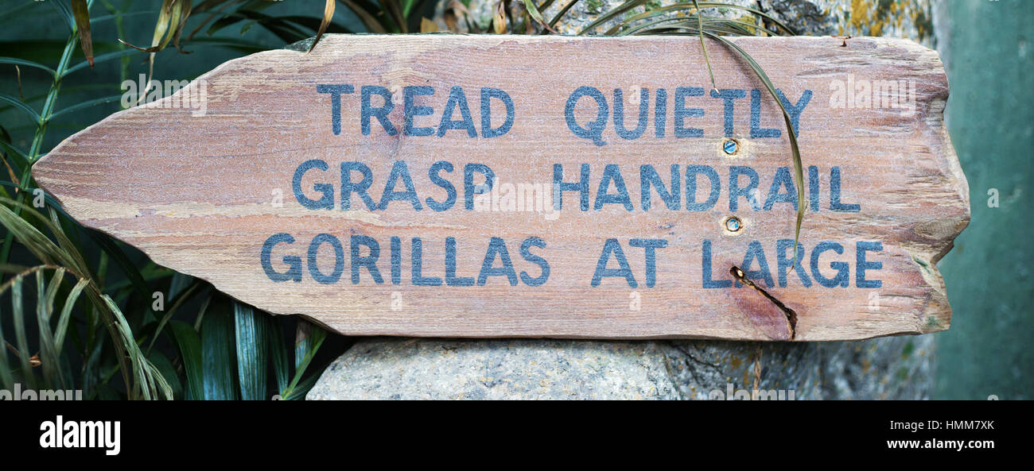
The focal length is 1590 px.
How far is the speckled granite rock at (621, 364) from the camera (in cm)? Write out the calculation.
Edge pixels: (325, 368), (932, 368)
Actual size ≈ 34.4 cm
Size in the image = 932 - 325 = 607 px
Distance = focal length * actual size / size in the image = 1590 * 34.4 / 607 = 90.1 cm
